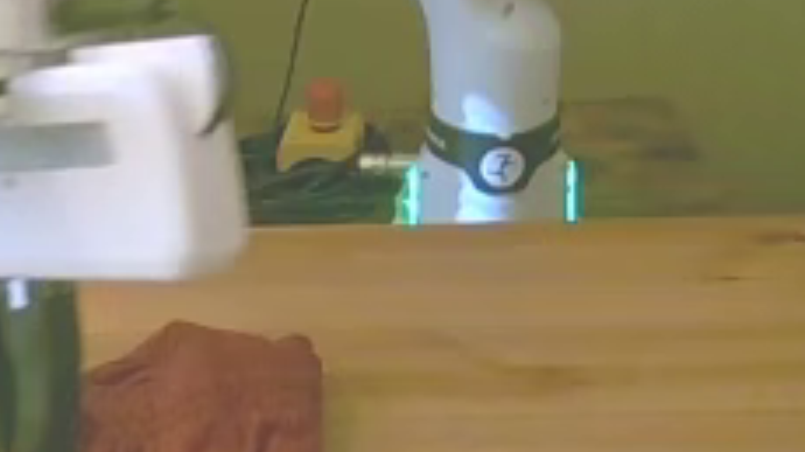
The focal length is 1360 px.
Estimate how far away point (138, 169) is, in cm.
45.1
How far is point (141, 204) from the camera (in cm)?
45.4
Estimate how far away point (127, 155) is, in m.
0.45
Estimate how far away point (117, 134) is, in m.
0.45
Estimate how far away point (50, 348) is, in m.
0.51
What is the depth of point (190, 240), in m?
0.45
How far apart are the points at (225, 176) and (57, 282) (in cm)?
8.2
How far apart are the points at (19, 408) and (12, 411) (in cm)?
0.4
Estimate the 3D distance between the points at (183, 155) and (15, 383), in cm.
12.1
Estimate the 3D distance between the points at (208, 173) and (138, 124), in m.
0.03
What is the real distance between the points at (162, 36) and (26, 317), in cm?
11.8
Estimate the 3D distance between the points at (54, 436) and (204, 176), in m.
0.13
